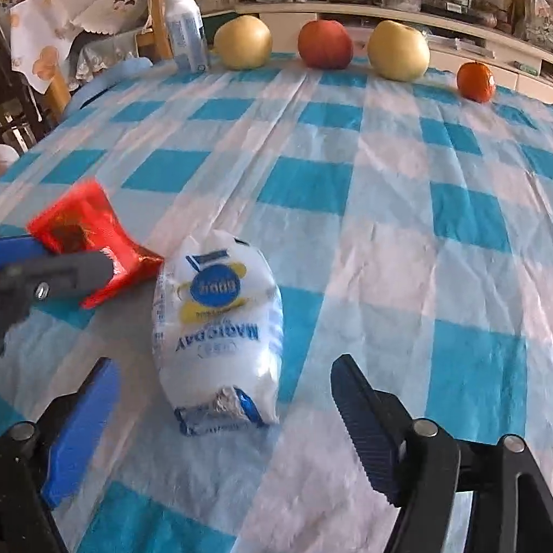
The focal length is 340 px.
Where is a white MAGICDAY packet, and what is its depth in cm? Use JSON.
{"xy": [218, 334], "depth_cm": 12.5}
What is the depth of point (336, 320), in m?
0.148
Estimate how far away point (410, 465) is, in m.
0.061
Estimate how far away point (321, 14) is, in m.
1.011
